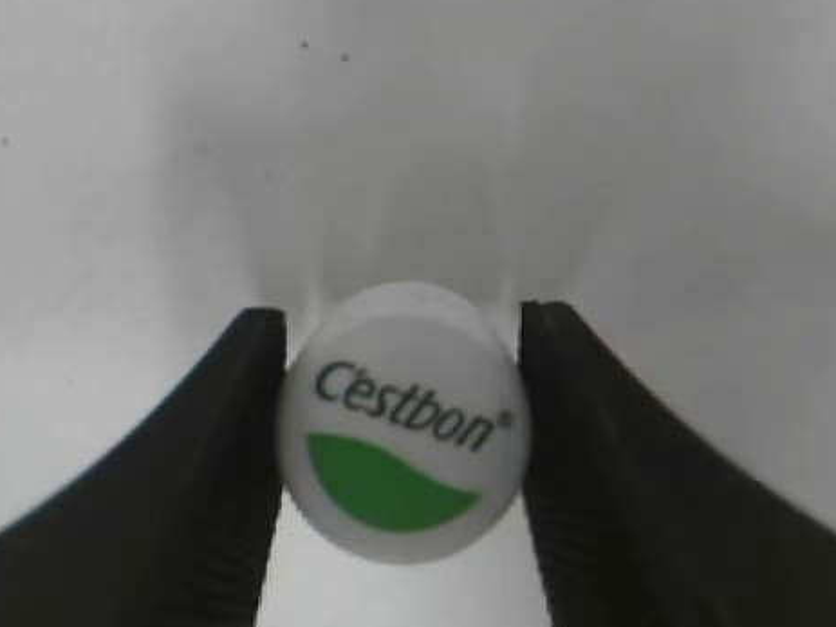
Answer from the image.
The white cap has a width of thirty-one millimetres.
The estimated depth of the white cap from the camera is one hundred eight millimetres.
